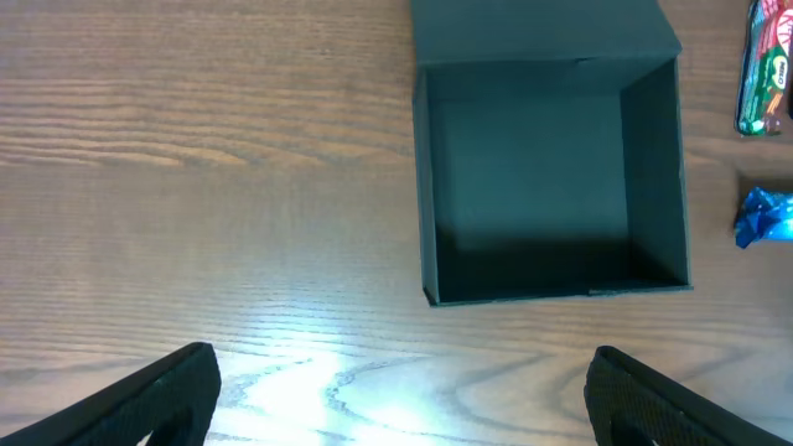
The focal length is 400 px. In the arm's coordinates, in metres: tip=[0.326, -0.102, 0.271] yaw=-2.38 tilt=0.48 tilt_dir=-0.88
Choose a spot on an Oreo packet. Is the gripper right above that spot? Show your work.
Oreo packet: at (761, 107)
Going straight down, the gripper lands at: (387, 266)
Error right in the picture ≈ 0.337 m
Error up in the picture ≈ 0.148 m
Picture right, in the arm's axes = (cos(yaw), sin(yaw)) = (cos(-2.38), sin(-2.38)) = (-0.724, -0.690)
Picture up, in the arm's axes = (-sin(yaw), cos(yaw)) = (0.690, -0.724)
Move = error right × picture right + error up × picture up = 0.337 × (-0.724, -0.690) + 0.148 × (0.690, -0.724) = (-0.142, -0.340) m
Goal = tip + move = (0.326, -0.102) + (-0.142, -0.340) = (0.184, -0.442) m
Distance to move = √((-0.142)² + (-0.340)²) = 0.368 m
Lined up (within 0.02 m)? 0.368 ≥ 0.02, so no
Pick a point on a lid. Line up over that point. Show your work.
Lid: at (466, 30)
Going straight down, the gripper lands at: (387, 266)
Error right in the picture ≈ 0.058 m
Error up in the picture ≈ 0.189 m
Picture right, in the arm's axes = (cos(yaw), sin(yaw)) = (cos(-2.38), sin(-2.38)) = (-0.724, -0.690)
Picture up, in the arm's axes = (-sin(yaw), cos(yaw)) = (0.690, -0.724)
Move = error right × picture right + error up × picture up = 0.058 × (-0.724, -0.690) + 0.189 × (0.690, -0.724) = (0.088, -0.177) m
Goal = tip + move = (0.326, -0.102) + (0.088, -0.177) = (0.414, -0.279) m
Distance to move = √(0.088² + (-0.177)²) = 0.198 m
Lined up before moving (within 0.02 m)? 0.198 ≥ 0.02, so no
